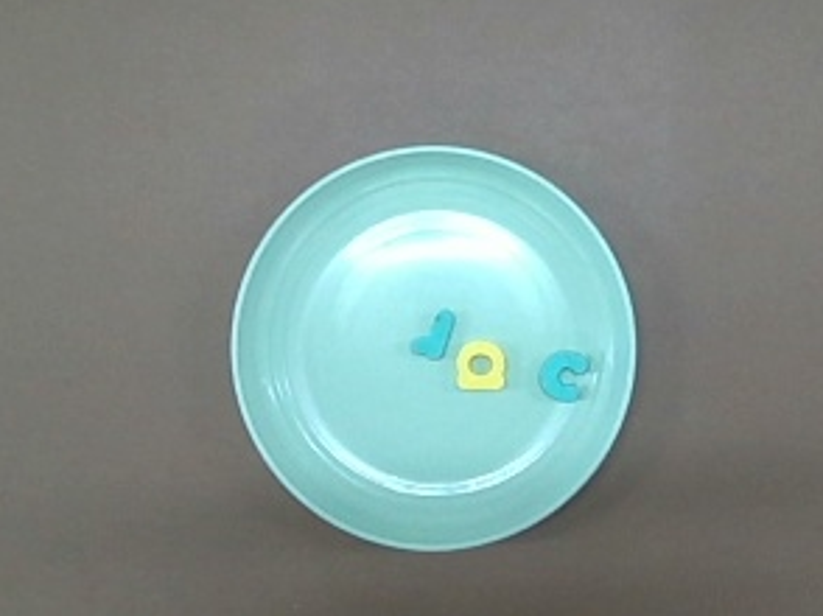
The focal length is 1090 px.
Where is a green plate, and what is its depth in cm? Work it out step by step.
Position in the image: (354, 427)
Edges: (230, 348), (636, 348)
Size in pixels = 636 - 230 = 406 px
Actual size ≈ 19.9 cm
Depth = focal length * actual size / size in pixels = 1090 * 19.9 / 406 = 53.4 cm
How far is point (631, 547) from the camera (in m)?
0.549
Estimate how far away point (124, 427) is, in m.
0.558
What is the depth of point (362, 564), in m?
0.553
